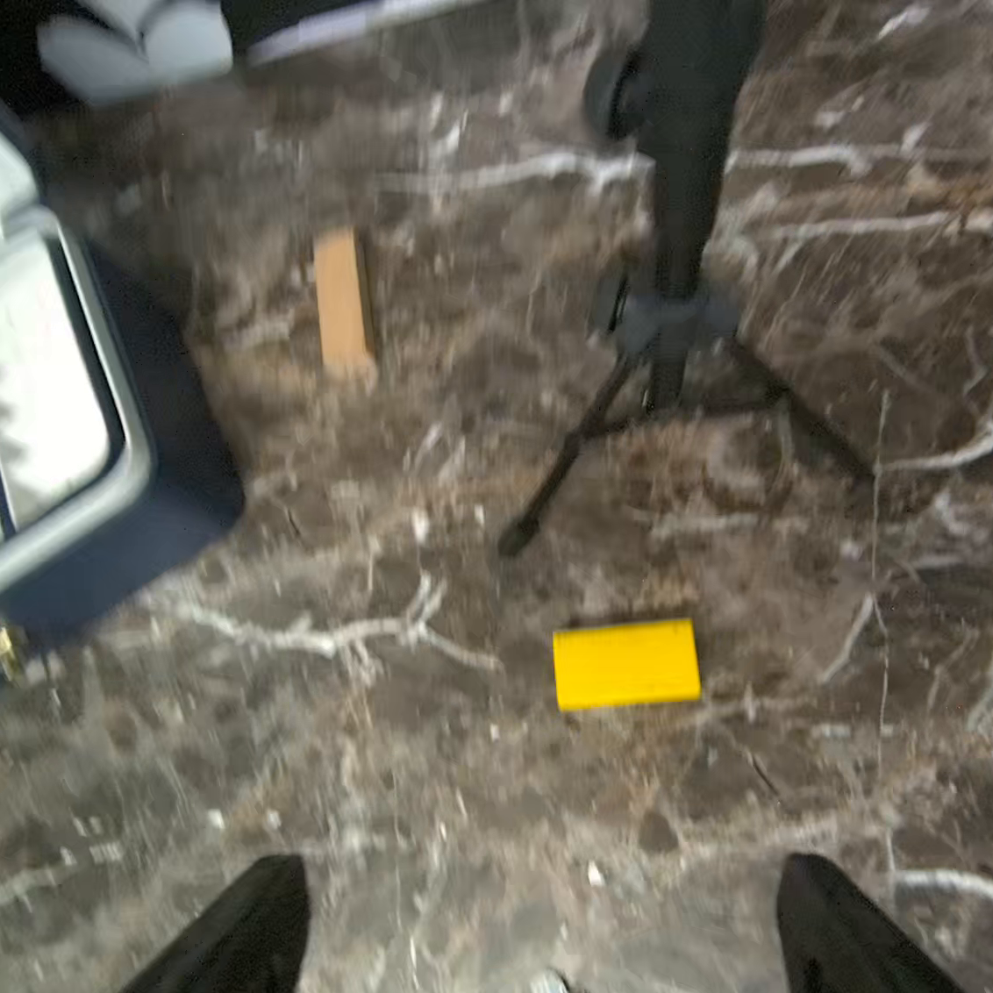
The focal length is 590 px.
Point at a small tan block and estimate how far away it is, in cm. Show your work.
Location: (340, 272)
Edges: (333, 231), (351, 380)
Span in pixels = √((351 − 333)² + (380 − 231)²) = 150 px
Physical span ≈ 8.0 cm
Distance from the camera = focal length × physical span ÷ span in pixels = 590 × 8.0 ÷ 150 = 31.5 cm
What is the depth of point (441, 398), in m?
0.307
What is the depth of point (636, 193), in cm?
31.7
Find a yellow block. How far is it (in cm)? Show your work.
Location: (626, 663)
Edges: (555, 672), (696, 658)
Span in pixels = √((696 − 555)² + (672 − 658)²) = 142 px
Physical span ≈ 5.8 cm
Distance from the camera = focal length × physical span ÷ span in pixels = 590 × 5.8 ÷ 142 = 24.1 cm
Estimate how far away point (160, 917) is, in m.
0.268
